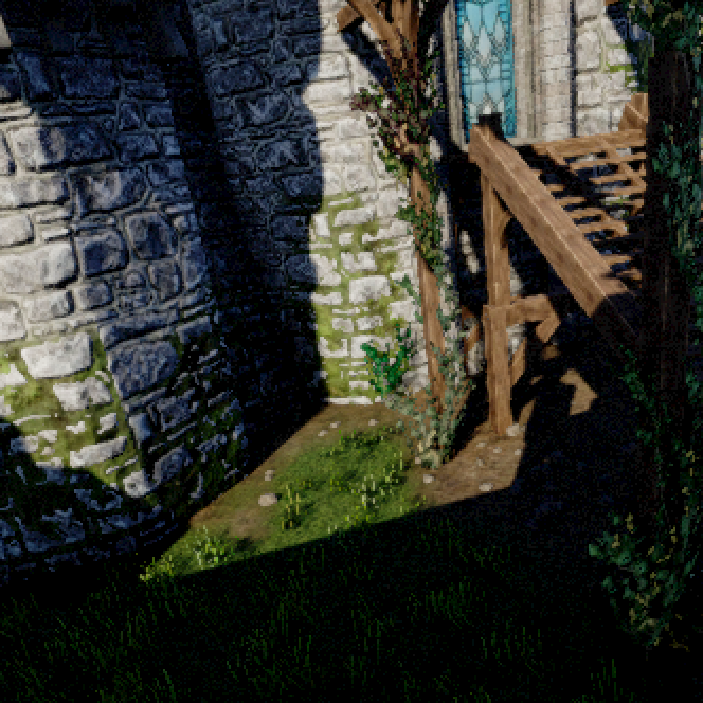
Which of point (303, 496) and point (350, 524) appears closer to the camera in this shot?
point (350, 524)

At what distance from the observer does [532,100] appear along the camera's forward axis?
1502 centimetres

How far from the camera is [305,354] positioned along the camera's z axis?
53.8 feet

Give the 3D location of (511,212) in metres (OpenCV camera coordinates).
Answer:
(2.67, -2.20, 11.49)

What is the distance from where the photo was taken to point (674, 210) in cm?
550

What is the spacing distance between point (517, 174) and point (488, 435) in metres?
4.94

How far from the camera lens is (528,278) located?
52.7ft

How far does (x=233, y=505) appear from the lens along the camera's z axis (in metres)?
12.1

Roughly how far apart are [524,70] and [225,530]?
11.1m

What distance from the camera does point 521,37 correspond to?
14.8 m

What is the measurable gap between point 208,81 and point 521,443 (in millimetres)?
10177

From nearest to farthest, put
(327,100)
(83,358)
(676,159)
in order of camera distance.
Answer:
1. (676,159)
2. (83,358)
3. (327,100)

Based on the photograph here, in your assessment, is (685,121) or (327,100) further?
(327,100)

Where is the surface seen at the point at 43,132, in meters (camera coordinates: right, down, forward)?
(-4.02, -2.78, 9.71)

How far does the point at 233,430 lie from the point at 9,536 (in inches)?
162

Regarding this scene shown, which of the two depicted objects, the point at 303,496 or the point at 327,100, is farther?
the point at 327,100

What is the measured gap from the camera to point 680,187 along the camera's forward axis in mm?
5081

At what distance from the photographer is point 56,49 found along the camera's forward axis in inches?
381

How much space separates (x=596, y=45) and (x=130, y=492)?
13141 millimetres

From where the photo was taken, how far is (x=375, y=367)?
15.7 metres

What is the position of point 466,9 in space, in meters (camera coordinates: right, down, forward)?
(2.38, -6.70, 14.60)

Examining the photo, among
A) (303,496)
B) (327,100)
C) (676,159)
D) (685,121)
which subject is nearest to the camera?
(676,159)

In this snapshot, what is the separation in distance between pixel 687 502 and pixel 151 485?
8225mm
